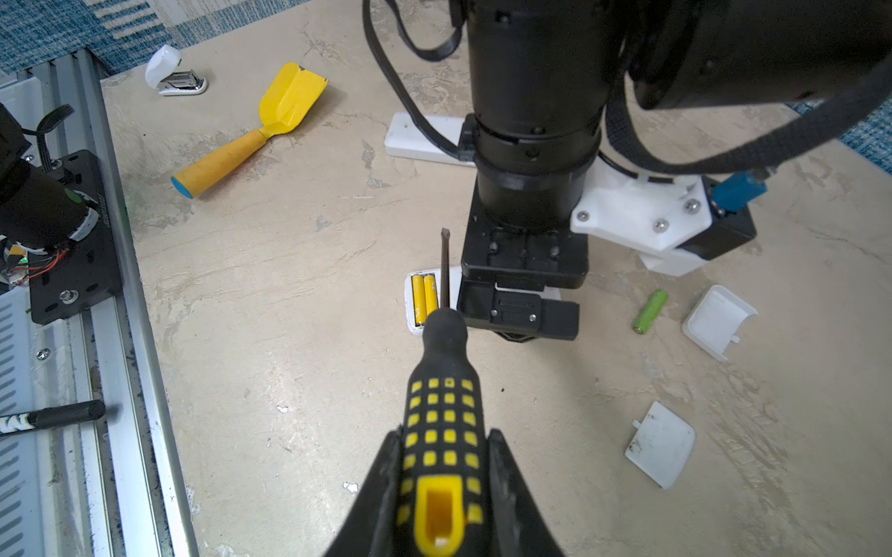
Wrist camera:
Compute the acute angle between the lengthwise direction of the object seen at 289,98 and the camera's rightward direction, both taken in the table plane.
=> 59°
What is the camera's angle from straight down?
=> 24°
